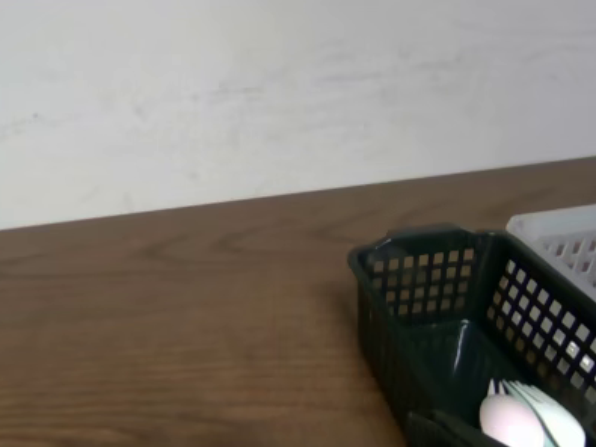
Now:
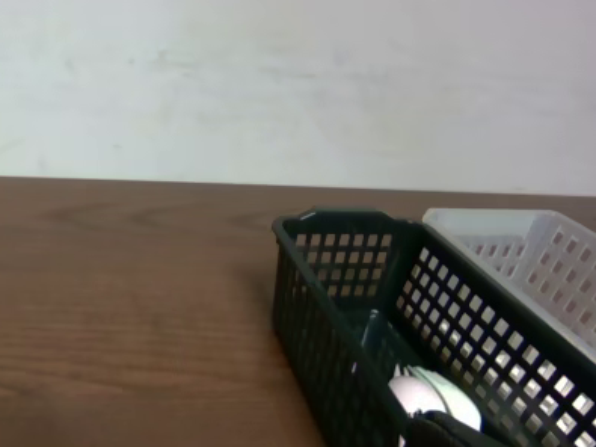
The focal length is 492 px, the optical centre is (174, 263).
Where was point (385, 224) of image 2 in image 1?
[465, 240]
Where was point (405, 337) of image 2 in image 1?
[499, 347]
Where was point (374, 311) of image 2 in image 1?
[466, 322]
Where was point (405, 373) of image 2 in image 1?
[500, 391]
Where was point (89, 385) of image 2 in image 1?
[196, 425]
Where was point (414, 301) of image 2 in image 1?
[504, 312]
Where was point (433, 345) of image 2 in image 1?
[529, 357]
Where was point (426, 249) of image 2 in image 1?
[512, 261]
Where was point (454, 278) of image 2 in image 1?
[544, 292]
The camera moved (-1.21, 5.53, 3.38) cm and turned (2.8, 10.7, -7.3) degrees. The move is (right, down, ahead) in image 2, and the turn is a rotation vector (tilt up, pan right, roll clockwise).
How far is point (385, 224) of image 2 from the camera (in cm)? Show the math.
Same point in image 1: (465, 240)
Lens distortion: small
With the camera's turn undone = (465, 240) rotated by (-2.8, -10.7, 7.3) degrees = (351, 293)
Parallax in y = 293 - 224 = 69 px
Pixels from centre = 293 - 263 = 30 px
Depth = (focal length * move down - pixels from centre * move ahead) / parallax = (492 * 5.53 - 30 * 3.38) / 69 = (2720.76 - 101.4) / 69 = 2619.36 / 69 = 38.0 cm
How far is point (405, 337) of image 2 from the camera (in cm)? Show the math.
Same point in image 1: (499, 347)
Lens distortion: small
With the camera's turn undone = (499, 347) rotated by (-2.8, -10.7, 7.3) degrees = (370, 395)
Parallax in y = 395 - 337 = 58 px
Pixels from centre = 395 - 263 = 132 px
Depth = (focal length * move down - pixels from centre * move ahead) / parallax = (492 * 5.53 - 132 * 3.38) / 58 = (2720.76 - 446.16) / 58 = 2274.6 / 58 = 39.2 cm
